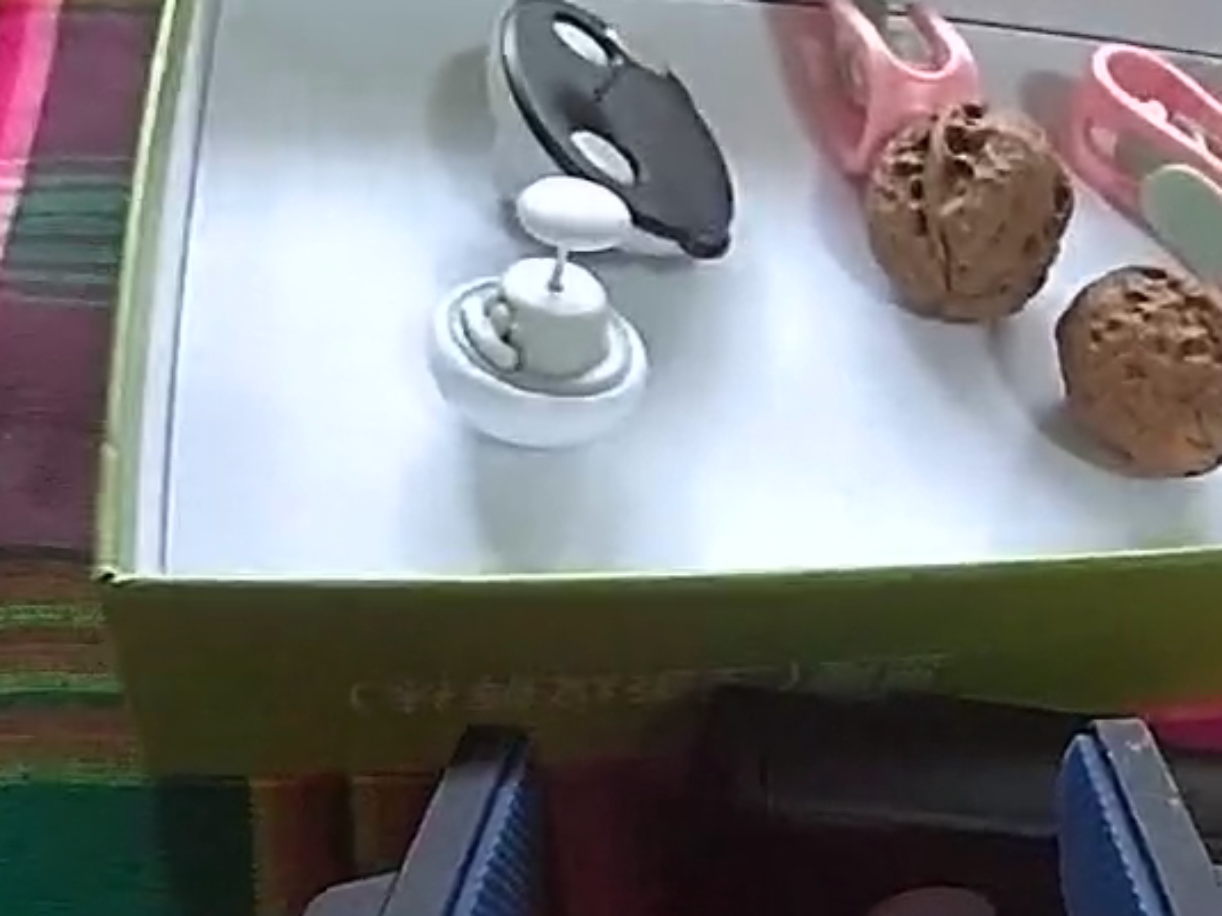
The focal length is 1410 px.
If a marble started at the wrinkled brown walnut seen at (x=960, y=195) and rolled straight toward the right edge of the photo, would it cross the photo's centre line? No
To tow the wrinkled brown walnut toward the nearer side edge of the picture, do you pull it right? Yes
